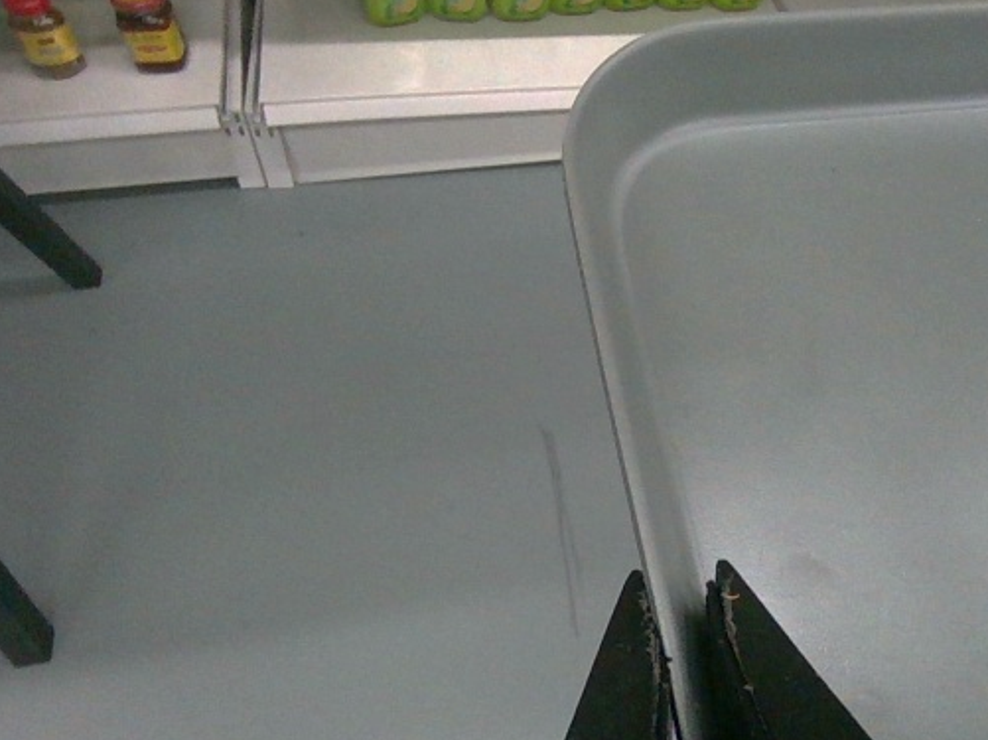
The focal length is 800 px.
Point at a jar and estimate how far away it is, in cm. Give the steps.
Location: (142, 8)
Edge pixels: (125, 35), (175, 16)
Size in pixels = sqrt((175 - 125)^2 + (35 - 16)^2) = 53 px
Physical size ≈ 7.2 cm
Distance = focal length * physical size / size in pixels = 800 * 7.2 / 53 = 108.7 cm
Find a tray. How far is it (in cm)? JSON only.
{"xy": [900, 253], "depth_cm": 13.3}
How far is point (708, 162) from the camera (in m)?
0.139
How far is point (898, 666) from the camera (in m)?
0.099
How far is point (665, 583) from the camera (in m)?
0.093
